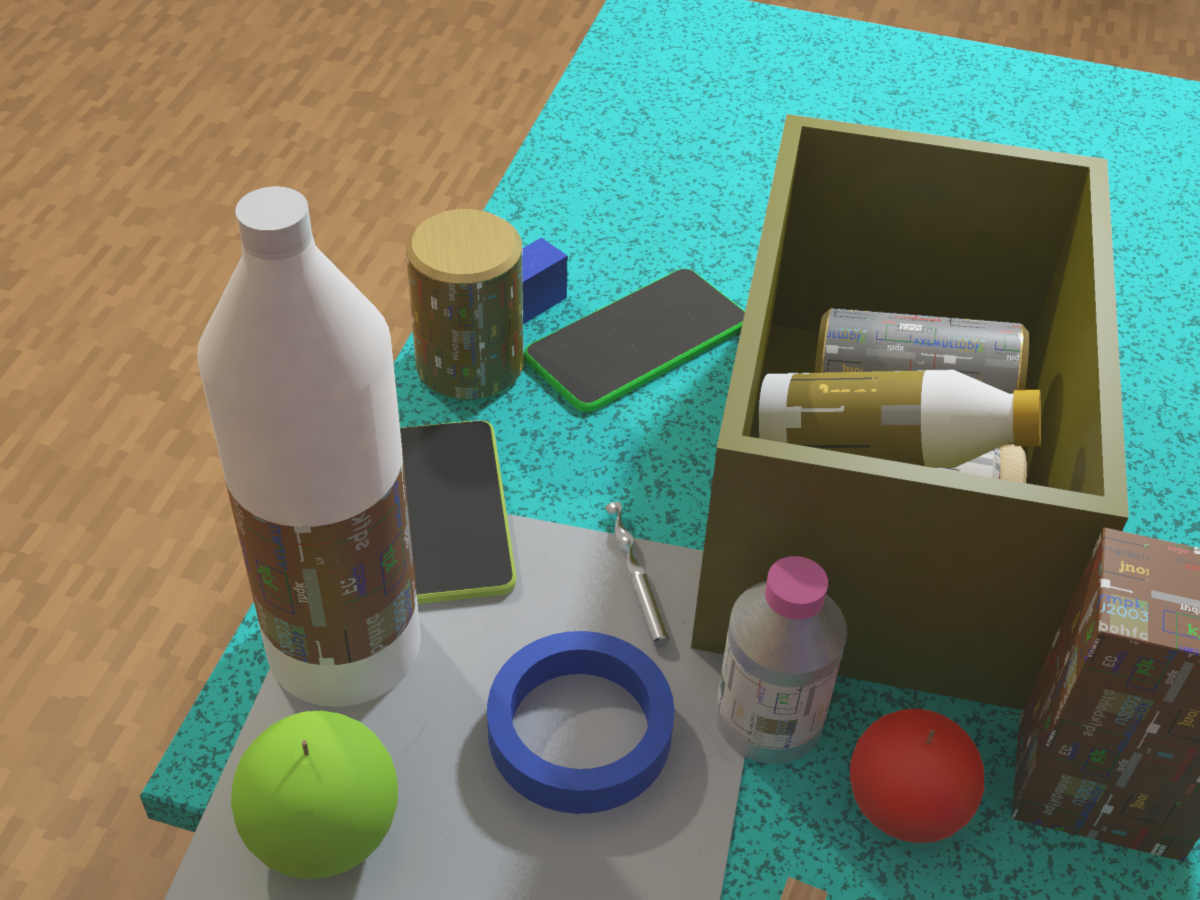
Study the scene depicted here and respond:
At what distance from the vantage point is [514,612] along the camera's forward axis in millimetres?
855

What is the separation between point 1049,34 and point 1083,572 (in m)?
2.41

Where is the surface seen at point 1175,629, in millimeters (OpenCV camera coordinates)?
(260, 81, 653)

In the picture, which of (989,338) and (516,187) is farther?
(516,187)

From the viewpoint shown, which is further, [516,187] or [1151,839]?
[516,187]

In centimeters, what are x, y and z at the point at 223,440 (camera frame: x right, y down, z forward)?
(-17.5, -0.4, 67.2)

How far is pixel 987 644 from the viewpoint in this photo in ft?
2.57

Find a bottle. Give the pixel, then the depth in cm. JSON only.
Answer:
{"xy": [898, 415], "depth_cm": 76.5}

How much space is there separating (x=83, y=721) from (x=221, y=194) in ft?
3.40

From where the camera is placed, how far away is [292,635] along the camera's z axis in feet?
2.50

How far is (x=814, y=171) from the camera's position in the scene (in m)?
0.93

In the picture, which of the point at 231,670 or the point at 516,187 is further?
the point at 516,187

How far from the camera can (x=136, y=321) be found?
221.5 cm

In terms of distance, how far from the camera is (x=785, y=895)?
718 millimetres

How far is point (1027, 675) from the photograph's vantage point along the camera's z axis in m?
0.80

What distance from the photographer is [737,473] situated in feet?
2.39

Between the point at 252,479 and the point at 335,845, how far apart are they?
7.09 inches

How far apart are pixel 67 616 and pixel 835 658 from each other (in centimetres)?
135.9
